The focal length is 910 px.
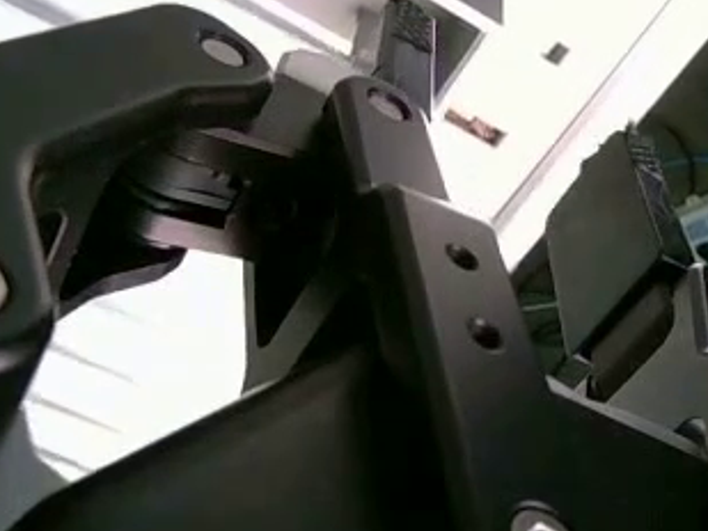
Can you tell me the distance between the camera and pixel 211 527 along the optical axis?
0.07m

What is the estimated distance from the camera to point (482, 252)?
3.79 inches

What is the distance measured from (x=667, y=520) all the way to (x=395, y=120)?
0.191 ft

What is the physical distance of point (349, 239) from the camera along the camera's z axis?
0.324ft

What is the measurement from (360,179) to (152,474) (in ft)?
0.15

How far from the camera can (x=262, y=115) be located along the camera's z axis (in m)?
0.11

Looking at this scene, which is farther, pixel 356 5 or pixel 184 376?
pixel 184 376

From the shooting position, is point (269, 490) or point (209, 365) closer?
point (269, 490)

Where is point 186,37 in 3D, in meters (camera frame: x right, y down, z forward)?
(-0.019, -0.026, 0.108)

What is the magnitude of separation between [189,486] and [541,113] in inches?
11.13

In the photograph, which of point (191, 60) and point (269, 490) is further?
point (191, 60)

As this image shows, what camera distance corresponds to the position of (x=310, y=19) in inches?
12.36

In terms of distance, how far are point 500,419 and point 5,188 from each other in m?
0.04

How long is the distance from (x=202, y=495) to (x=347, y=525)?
12 mm

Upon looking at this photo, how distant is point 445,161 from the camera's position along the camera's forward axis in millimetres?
347

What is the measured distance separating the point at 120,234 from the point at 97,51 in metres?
0.02

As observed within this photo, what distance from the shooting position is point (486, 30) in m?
0.26

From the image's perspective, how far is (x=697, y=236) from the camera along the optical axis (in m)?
1.35

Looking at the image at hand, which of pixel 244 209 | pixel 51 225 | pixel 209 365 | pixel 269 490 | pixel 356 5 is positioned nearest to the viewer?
pixel 269 490

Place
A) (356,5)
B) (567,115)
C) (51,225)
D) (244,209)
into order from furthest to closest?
(567,115), (356,5), (244,209), (51,225)

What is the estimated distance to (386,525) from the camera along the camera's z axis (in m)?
0.07

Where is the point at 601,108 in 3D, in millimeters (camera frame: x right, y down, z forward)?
(90, -57, 324)

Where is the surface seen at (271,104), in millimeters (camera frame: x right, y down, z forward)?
(-10, -20, 115)
